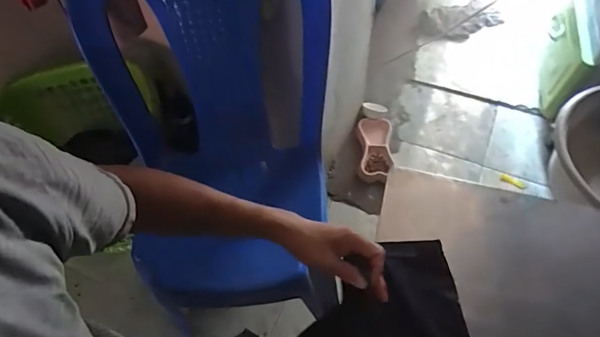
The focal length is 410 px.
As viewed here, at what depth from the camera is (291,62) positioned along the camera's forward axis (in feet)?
2.52

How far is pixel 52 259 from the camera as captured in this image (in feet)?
0.99

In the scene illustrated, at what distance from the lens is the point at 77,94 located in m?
1.09

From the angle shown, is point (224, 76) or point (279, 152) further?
point (279, 152)

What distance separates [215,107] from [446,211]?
451 mm

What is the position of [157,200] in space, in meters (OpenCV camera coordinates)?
(-0.177, 0.040, 0.510)

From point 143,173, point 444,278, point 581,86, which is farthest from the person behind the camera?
point 581,86

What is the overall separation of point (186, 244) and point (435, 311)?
0.42 meters

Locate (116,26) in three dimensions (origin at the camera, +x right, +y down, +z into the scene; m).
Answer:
(-0.388, -0.302, 0.873)

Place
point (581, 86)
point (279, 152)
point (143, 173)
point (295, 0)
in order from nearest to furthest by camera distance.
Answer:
1. point (143, 173)
2. point (295, 0)
3. point (279, 152)
4. point (581, 86)

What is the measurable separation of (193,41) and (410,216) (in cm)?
49.1

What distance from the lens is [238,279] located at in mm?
725

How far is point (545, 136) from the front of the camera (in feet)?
4.60

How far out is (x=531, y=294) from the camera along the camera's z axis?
0.60 meters

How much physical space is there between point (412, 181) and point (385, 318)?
23.0 cm

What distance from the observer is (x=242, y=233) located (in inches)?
21.08

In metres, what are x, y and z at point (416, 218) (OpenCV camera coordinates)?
(0.183, 0.079, 0.645)

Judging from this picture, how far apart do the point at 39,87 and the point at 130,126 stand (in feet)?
1.22

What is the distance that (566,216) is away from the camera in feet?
2.14

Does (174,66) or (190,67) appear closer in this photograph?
(190,67)

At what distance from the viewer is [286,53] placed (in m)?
0.76

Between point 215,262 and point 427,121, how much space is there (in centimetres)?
106.7
